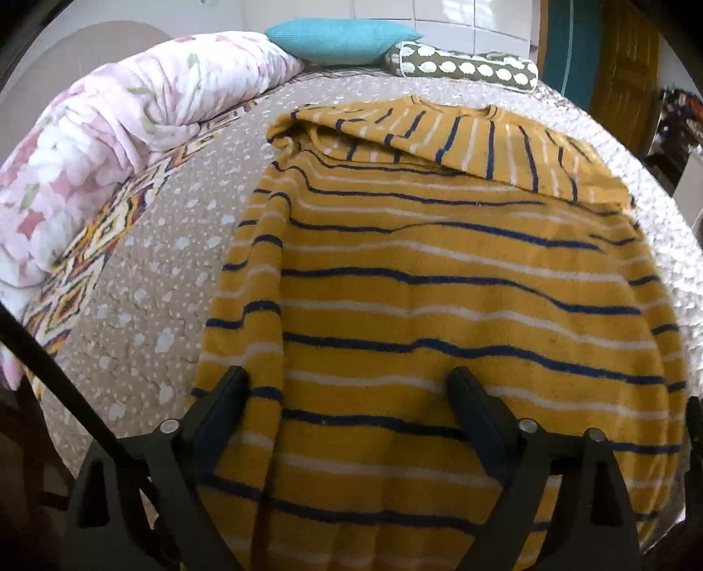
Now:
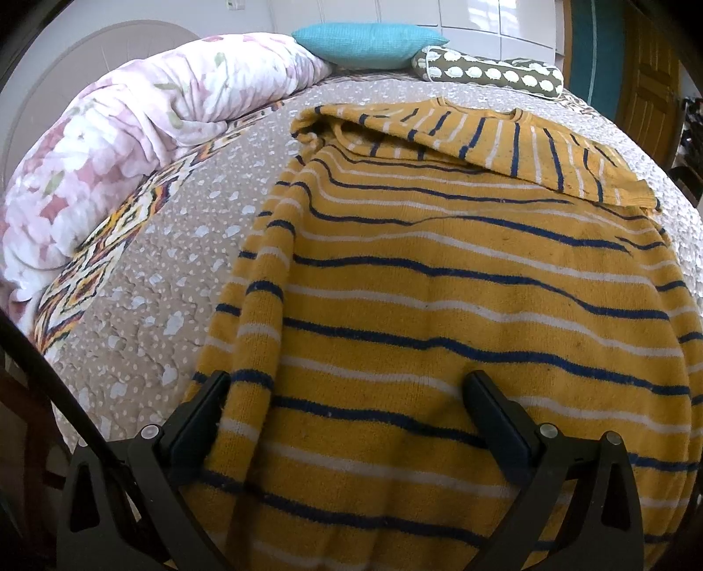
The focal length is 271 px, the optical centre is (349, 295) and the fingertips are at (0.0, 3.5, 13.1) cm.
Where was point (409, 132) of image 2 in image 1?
[386, 137]
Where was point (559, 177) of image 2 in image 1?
[534, 178]
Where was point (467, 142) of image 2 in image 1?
[442, 145]
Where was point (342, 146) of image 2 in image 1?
[318, 150]
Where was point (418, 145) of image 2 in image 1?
[394, 149]
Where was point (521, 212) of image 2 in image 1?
[496, 216]
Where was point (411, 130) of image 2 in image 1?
[387, 135]
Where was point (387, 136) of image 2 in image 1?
[363, 140]
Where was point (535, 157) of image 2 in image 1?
[510, 158]
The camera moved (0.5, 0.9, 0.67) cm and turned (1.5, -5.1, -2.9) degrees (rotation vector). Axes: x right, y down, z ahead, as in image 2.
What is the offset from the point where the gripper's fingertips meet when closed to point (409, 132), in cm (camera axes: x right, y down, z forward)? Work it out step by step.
Match in image 1: (386, 137)
Lens distortion: too large to triangulate
Depth ≈ 18.8 cm
Right of the camera ≈ 4.9 cm
Down from the camera ≈ -13.2 cm
Offset = (right, down, depth) − fingertips = (4.9, -13.2, 18.8) − (0.0, 3.5, 13.1) = (4.9, -16.7, 5.7) cm
Is that point where the fingertips would close? no
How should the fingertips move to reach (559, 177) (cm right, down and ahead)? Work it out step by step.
Match in image 1: (534, 178)
Lens distortion: too large to triangulate
Depth ≈ 15.7 cm
Right of the camera ≈ 17.3 cm
Down from the camera ≈ -9.7 cm
Offset = (right, down, depth) − fingertips = (17.3, -9.7, 15.7) − (0.0, 3.5, 13.1) = (17.3, -13.2, 2.6) cm
Is that point where the fingertips would close? no
